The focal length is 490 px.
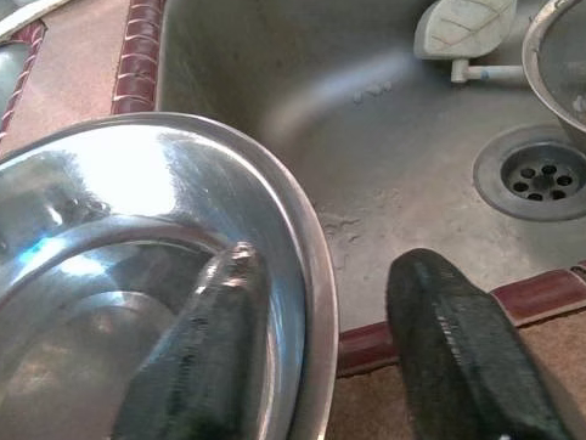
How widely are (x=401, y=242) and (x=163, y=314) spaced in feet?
0.686

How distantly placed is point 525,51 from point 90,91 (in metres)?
0.245

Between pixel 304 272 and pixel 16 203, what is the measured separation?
11.8 centimetres

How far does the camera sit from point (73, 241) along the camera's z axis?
0.169m

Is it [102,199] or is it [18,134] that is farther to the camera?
[18,134]

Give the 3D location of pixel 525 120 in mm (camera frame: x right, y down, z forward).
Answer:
(165, -70, 350)

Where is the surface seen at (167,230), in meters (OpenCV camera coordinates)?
(-0.041, 0.003, 0.161)

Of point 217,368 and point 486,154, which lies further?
point 486,154

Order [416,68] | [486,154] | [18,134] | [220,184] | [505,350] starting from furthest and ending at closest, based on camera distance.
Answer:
1. [416,68]
2. [486,154]
3. [18,134]
4. [220,184]
5. [505,350]

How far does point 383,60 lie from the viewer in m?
0.409

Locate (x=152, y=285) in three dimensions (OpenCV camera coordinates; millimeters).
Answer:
(-46, 22, 161)

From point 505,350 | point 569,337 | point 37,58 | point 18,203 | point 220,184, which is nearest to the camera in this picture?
point 505,350

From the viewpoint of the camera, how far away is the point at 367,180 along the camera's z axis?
371mm

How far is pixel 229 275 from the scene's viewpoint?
86 millimetres

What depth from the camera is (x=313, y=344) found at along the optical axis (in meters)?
0.084

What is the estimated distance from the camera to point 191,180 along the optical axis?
5.80 inches

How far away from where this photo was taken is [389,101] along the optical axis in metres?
0.410

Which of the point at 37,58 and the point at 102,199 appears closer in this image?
the point at 102,199

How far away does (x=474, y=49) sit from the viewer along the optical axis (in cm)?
37.3

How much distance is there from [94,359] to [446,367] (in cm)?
12.3

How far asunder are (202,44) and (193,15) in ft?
0.062

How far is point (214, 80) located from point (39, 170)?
8.24 inches

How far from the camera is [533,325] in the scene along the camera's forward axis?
10.7cm
